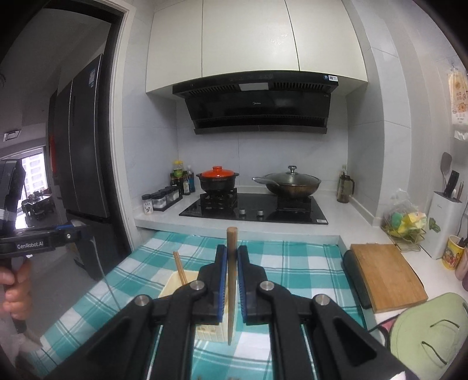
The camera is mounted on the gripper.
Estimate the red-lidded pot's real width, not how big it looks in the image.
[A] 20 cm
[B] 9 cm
[A]
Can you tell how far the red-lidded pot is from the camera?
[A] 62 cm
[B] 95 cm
[B]
